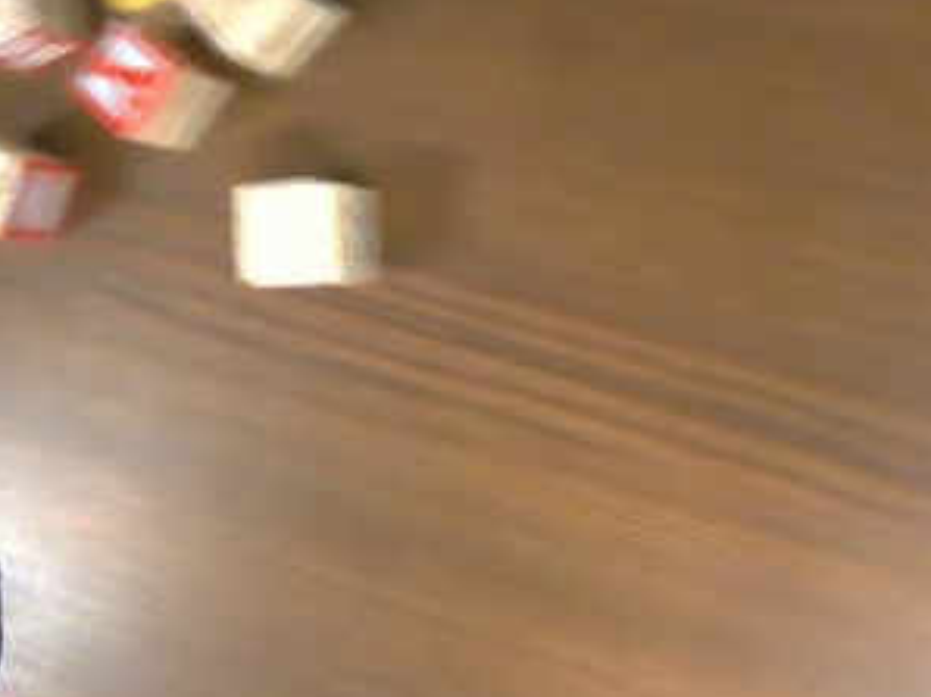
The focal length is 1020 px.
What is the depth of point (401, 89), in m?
0.339
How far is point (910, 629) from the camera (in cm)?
28.1
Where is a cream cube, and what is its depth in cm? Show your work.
Pixel: (307, 223)
Endpoints: (237, 236), (377, 229)
Span in the image = √((377 - 237)² + (236 - 229)²) = 140 px
Real span ≈ 4.5 cm
Depth = focal length × real span / span in the image = 1020 × 4.5 / 140 = 32.8 cm
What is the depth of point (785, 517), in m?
0.293
